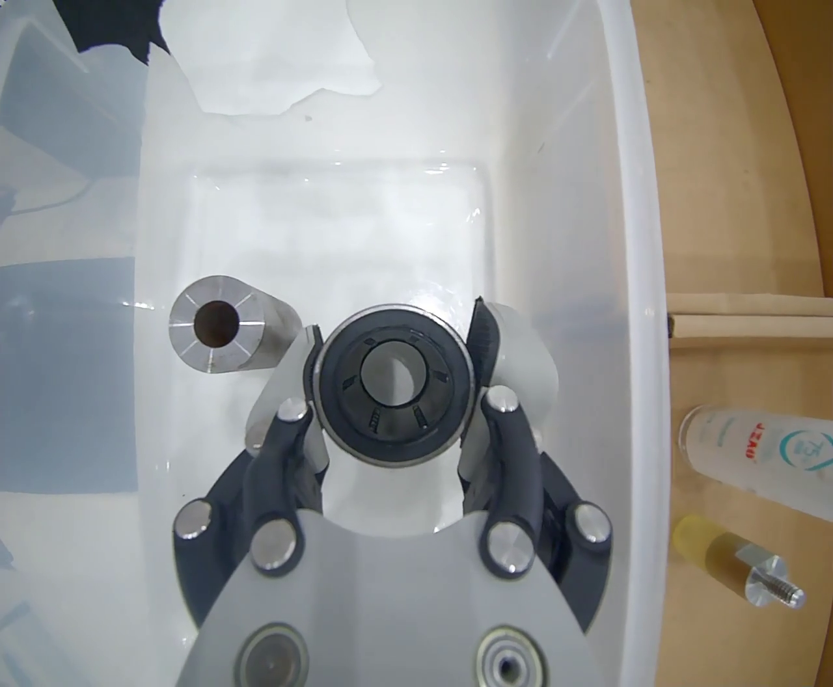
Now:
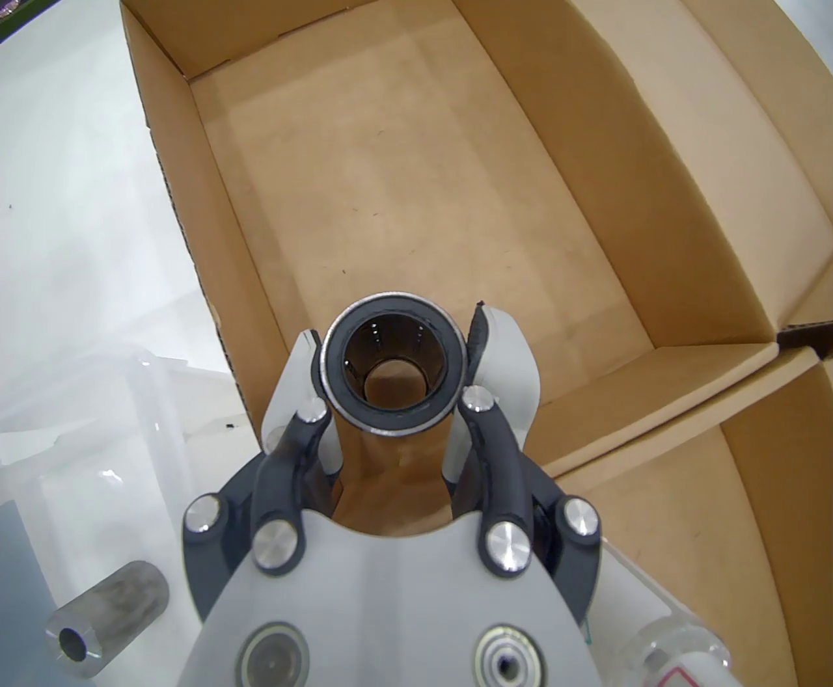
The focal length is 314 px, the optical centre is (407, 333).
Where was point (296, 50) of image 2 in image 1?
out of view
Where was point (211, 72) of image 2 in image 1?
out of view
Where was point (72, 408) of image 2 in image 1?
[262, 126]
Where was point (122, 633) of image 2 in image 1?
[271, 347]
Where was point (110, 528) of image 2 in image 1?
[257, 260]
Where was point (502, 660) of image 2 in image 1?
on the gripper
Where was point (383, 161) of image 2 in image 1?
[665, 47]
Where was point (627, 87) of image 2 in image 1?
out of view
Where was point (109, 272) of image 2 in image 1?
[356, 18]
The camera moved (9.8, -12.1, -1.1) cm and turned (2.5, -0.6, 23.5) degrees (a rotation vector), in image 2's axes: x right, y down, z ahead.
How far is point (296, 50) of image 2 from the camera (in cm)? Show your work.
Match in image 1: out of view, so can't triangulate
Estimated depth: about 20.7 cm
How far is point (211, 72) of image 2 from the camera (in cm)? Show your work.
Match in image 1: out of view, so can't triangulate
Estimated depth: about 20.8 cm
